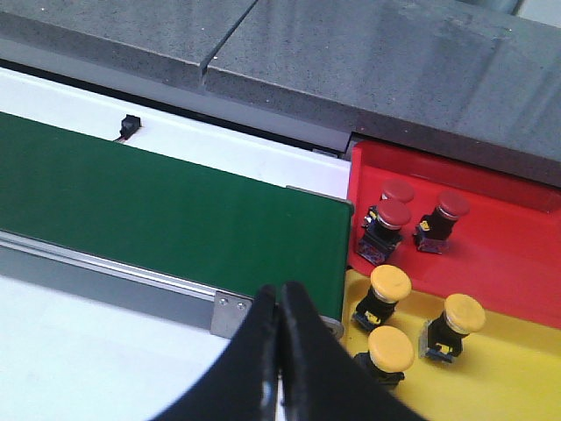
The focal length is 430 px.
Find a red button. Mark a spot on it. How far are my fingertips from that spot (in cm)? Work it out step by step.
Where the fingertips would meet: pixel (288, 318), depth ~ 11.7 cm
Red button: pixel (396, 189), depth ~ 49.4 cm
Ahead = object depth - fingertip depth = 49.4 - 11.7 = 37.7 cm
Right of the fingertips ~ 13.3 cm
Down from the fingertips ~ -4.5 cm
Distance = sqrt(ahead**2 + right**2 + down**2) = sqrt(37.7**2 + 13.3**2 + (-4.5)**2) = 40.2 cm
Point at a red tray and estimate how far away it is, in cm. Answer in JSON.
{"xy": [501, 260], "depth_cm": 54.8}
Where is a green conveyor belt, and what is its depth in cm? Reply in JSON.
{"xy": [79, 192], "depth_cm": 41.9}
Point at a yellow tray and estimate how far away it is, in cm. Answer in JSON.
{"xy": [505, 376], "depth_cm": 43.0}
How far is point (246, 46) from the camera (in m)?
0.654
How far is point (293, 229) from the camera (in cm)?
43.3
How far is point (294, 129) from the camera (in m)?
0.637
